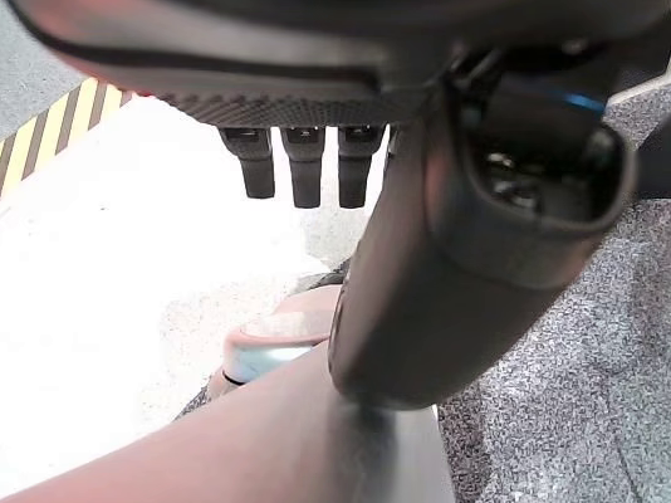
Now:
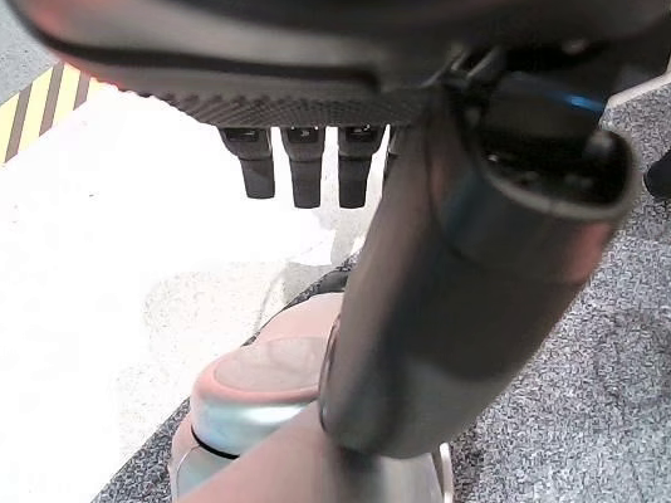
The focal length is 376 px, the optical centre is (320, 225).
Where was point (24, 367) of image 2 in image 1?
[36, 373]
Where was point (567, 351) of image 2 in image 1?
[551, 343]
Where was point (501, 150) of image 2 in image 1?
on the gripper
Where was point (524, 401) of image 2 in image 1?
[514, 393]
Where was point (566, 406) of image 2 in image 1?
[553, 396]
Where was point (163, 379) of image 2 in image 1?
[171, 380]
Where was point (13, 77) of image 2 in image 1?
[31, 102]
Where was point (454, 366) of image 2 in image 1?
on the gripper
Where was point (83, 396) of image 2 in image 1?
[93, 399]
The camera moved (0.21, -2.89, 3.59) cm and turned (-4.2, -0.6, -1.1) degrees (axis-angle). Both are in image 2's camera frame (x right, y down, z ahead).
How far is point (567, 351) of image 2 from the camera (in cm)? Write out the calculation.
Same point in image 1: (551, 343)
Lens distortion: small
Without the rotation = (551, 343) rotated by (4.2, 0.6, 1.1) degrees = (550, 318)
Parallax in y = 318 - 351 = -33 px
Pixels from centre = 318 - 225 = 93 px
Depth = (focal length * move down - pixels from centre * move ahead) / parallax = (376 * (-2.89) - 93 * 3.59) / (-33) = (-1086.64 - 333.87) / (-33) = -1420.51 / (-33) = 43.0 cm
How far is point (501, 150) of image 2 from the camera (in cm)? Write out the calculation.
Same point in image 1: it moves with the camera, so can't triangulate
Depth ≈ 5.2 cm
